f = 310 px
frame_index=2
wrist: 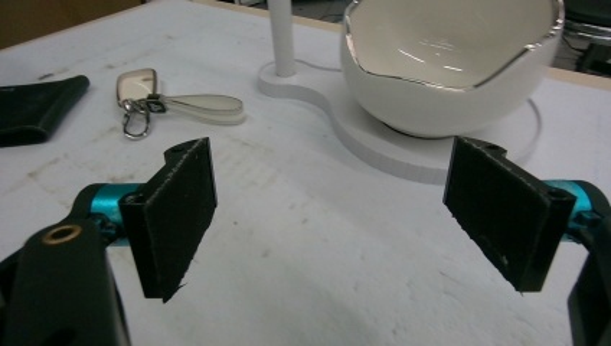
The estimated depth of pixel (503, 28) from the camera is 20.6cm.
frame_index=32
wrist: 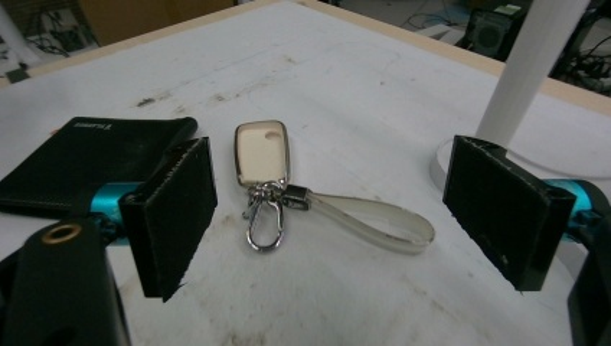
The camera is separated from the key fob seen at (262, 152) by 22.6cm.
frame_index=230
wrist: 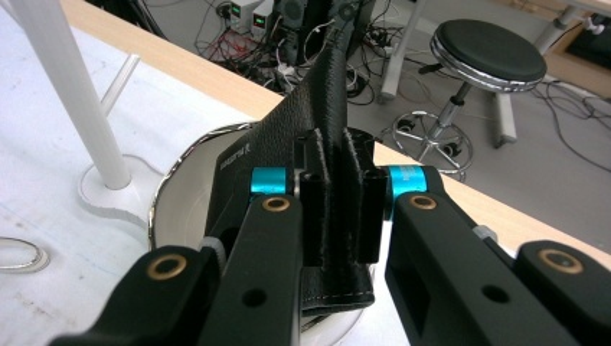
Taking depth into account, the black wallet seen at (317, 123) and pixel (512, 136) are 153.8cm apart.
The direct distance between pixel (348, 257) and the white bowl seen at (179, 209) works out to 13.0cm.
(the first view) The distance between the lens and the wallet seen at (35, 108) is 28.9cm.
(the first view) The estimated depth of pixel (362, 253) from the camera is 18.2cm.
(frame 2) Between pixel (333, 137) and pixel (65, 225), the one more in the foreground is pixel (65, 225).
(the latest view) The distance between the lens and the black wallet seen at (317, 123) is 13.3cm.
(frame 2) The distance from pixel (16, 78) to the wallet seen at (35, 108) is 13.9cm.
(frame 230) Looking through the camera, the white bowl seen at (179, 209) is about 19.2cm away.
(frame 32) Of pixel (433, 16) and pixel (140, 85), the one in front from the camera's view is pixel (140, 85).
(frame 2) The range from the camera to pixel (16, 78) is 37.4cm.
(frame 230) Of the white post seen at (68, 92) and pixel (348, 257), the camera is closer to pixel (348, 257).
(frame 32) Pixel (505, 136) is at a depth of 18.5cm.
